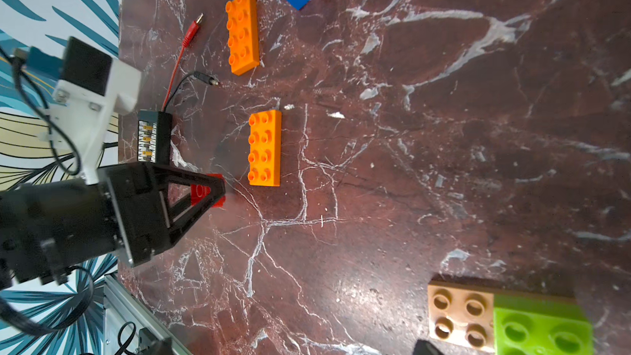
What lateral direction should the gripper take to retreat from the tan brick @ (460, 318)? left
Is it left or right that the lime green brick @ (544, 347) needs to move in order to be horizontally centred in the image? left
